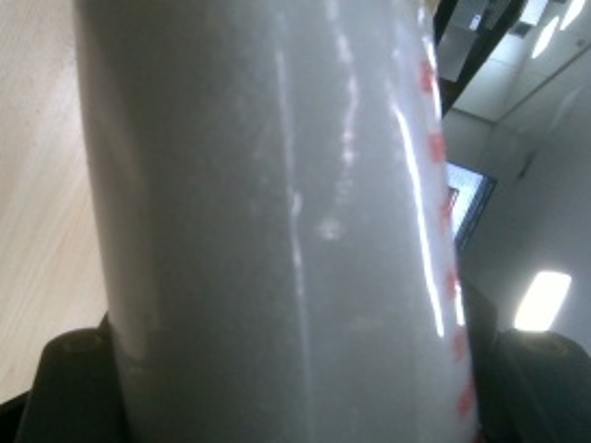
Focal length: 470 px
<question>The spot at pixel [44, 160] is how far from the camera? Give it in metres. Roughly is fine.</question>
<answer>Around 0.25 m.</answer>
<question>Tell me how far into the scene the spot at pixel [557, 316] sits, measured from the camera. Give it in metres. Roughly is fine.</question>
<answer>Depth: 3.38 m.</answer>
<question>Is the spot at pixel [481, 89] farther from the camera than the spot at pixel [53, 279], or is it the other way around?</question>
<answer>That's the spot at pixel [481, 89].</answer>
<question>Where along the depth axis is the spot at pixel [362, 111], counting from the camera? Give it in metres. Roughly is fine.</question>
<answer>That's 0.06 m.</answer>
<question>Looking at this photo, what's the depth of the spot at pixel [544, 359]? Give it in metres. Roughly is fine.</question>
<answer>It's 0.07 m away.</answer>
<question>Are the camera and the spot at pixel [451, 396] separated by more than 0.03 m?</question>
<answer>Yep</answer>
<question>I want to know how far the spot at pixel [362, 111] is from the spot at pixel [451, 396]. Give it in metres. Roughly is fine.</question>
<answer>Around 0.04 m, point to point.</answer>
